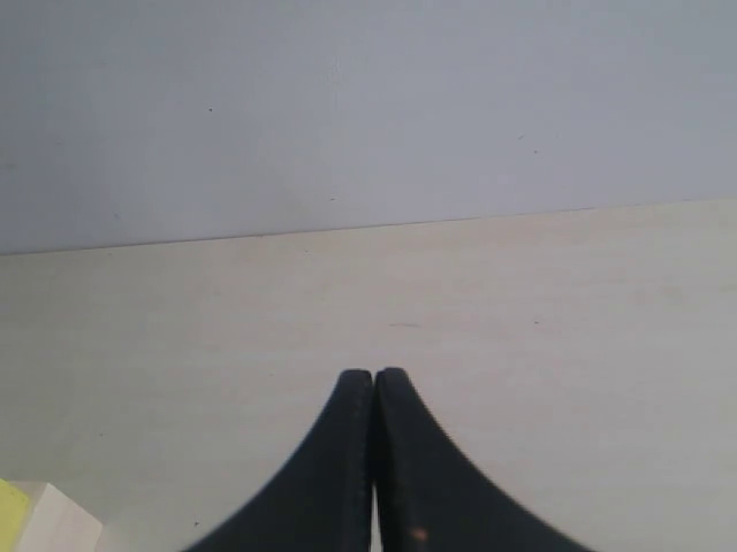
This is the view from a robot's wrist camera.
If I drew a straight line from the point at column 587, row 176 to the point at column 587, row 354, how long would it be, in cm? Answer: About 19 cm.
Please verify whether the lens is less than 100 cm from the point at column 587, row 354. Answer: yep
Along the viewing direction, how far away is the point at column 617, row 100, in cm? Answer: Approximately 51 cm.
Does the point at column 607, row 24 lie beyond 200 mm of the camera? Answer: yep
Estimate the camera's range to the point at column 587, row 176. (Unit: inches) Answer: That's 23 in.
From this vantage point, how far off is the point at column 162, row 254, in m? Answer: Its depth is about 0.67 m.
